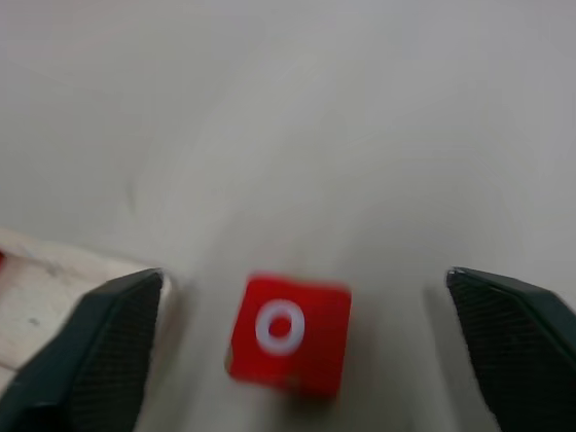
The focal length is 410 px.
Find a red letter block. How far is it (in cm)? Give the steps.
Location: (292, 323)
Opposite edges: (235, 327), (345, 343)
Size in the image = √((345 − 235)² + (343 − 327)²) = 111 px
Physical size ≈ 3.1 cm
Distance = focal length × physical size ÷ size in the image = 410 × 3.1 ÷ 111 = 11.5 cm
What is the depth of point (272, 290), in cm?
12.0
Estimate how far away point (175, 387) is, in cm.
11.3
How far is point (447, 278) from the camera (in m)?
0.099
